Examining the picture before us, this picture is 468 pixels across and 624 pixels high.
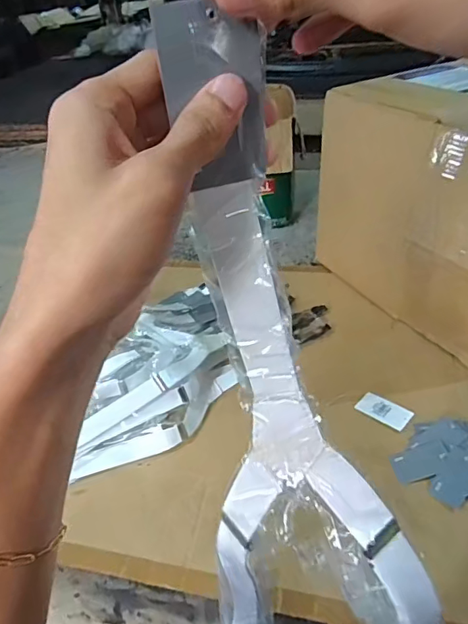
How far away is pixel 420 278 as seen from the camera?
0.785 metres

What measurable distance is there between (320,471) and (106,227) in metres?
0.193

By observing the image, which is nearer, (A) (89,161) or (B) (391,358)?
(A) (89,161)

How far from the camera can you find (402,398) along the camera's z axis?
750 millimetres

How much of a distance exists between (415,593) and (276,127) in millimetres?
896

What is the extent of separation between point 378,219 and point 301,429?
24.08 inches

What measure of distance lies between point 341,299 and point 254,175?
28.17 inches

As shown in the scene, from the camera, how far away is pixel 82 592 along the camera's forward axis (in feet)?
1.755

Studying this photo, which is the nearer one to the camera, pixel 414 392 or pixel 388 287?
pixel 414 392

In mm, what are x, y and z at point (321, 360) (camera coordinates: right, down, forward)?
(144, 80, 828)

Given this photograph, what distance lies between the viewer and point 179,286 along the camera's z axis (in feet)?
3.281

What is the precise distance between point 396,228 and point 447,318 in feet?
0.523

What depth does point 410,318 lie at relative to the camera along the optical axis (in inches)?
32.95

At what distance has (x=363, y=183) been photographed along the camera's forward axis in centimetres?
82.0

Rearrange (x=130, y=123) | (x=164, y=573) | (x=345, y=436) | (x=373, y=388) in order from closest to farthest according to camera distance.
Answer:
(x=130, y=123)
(x=164, y=573)
(x=345, y=436)
(x=373, y=388)

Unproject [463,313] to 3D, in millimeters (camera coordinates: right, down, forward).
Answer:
(336, 1, 739)

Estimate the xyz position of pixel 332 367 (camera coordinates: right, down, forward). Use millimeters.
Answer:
(160, 90, 815)

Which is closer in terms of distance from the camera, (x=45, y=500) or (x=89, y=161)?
(x=89, y=161)

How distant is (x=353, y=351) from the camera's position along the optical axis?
82.1 centimetres

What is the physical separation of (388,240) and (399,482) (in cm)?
38.0

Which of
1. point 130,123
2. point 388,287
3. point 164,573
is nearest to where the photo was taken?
point 130,123

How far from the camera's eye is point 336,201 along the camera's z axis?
88.8cm

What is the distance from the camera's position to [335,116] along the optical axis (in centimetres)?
82.4
